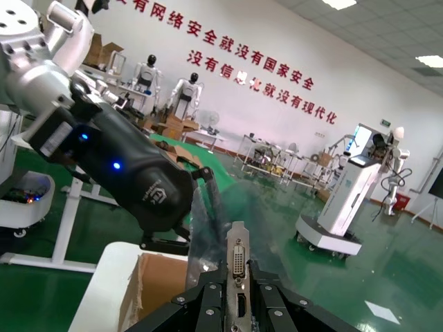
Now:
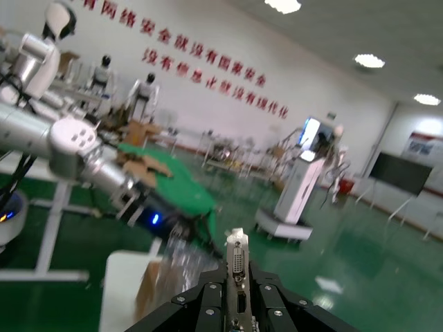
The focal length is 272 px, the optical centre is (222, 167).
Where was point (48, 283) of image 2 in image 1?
[64, 273]
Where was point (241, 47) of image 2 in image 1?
[288, 48]
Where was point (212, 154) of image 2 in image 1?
[253, 158]
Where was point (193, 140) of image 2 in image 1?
[233, 142]
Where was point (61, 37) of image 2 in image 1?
[93, 11]
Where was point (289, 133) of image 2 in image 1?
[337, 139]
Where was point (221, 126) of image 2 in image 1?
[263, 130]
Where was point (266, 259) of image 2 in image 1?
[306, 272]
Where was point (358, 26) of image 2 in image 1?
[425, 19]
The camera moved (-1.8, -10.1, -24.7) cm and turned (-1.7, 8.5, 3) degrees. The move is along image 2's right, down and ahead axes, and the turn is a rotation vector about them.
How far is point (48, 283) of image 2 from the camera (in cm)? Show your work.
Match in image 1: (64, 273)
Lens distortion: small
Without the rotation = (64, 273) rotated by (1.7, -8.5, -3) degrees = (13, 284)
Parallax in x = 13 - 48 = -35 px
Pixels from centre = 13 - 222 = -209 px
Depth = (focal length × move right - pixels from centre × move ahead) / parallax = (272 × (-1.8) - (-209) × (-24.7)) / (-35) = (-489.6 - 5162.3) / (-35) = -5651.9 / (-35) = 161.5 cm
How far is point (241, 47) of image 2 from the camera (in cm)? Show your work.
Match in image 1: (288, 48)
Lens distortion: small
Without the rotation = (288, 48) rotated by (1.7, -8.5, -3) degrees = (241, 39)
Parallax in y = 39 - 47 = -8 px, too small to triangulate
Depth by eye ≈ 708.0 cm
